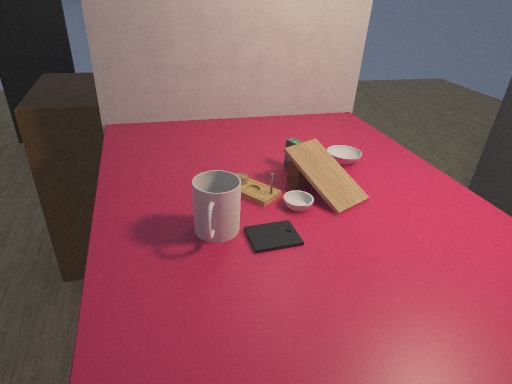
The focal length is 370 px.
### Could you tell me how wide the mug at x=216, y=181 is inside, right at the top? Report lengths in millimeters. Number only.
88

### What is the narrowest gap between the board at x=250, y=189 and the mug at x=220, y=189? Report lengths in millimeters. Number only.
85

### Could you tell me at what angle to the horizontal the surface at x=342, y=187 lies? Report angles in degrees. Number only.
25

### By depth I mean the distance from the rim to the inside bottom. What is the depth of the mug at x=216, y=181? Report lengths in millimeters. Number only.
105

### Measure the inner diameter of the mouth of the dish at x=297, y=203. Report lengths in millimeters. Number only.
61

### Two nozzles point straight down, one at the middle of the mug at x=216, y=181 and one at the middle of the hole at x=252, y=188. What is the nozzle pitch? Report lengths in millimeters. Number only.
168

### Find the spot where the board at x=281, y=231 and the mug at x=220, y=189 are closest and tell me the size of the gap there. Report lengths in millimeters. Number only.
8

